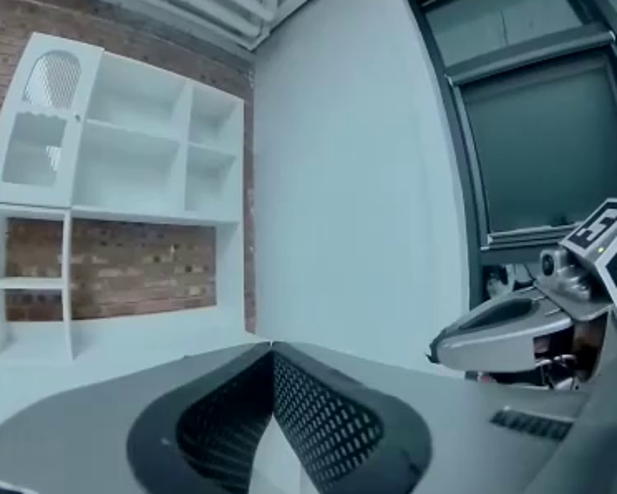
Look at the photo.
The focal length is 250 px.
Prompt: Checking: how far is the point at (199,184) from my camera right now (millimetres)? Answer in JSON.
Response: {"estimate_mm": 1205}

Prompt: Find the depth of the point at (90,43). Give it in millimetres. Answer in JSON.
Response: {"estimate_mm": 746}

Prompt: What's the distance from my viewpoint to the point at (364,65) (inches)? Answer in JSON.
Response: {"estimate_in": 41.1}

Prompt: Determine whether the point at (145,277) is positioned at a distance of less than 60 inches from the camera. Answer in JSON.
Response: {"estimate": true}

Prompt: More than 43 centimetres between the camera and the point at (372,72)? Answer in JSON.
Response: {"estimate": true}

